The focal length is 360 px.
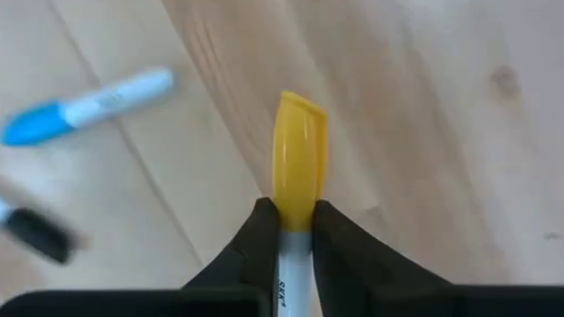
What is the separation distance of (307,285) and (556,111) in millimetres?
105

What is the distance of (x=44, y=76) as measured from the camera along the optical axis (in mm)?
143

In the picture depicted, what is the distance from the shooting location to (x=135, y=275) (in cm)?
16.9

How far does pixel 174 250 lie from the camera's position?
16.2 cm

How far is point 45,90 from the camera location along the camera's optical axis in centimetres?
14.5

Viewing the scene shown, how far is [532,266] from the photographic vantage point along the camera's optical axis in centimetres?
14.6

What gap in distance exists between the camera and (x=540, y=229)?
0.141 meters

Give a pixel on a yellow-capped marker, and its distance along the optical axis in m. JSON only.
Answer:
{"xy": [299, 160], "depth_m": 0.098}

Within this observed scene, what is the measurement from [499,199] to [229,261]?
116mm

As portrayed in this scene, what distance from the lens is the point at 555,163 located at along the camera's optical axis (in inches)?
5.25

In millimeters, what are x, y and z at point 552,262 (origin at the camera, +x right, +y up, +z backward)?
(104, -40, -145)

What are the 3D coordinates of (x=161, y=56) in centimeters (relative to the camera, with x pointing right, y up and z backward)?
(-4.8, 4.0, -13.6)

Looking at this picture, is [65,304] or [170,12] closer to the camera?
[65,304]

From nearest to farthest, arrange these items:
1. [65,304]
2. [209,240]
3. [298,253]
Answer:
[65,304], [298,253], [209,240]

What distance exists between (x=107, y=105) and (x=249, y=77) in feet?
0.193

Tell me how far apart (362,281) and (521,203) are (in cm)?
10.7

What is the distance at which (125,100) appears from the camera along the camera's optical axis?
0.139 m

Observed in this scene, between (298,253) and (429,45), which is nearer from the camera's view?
(298,253)
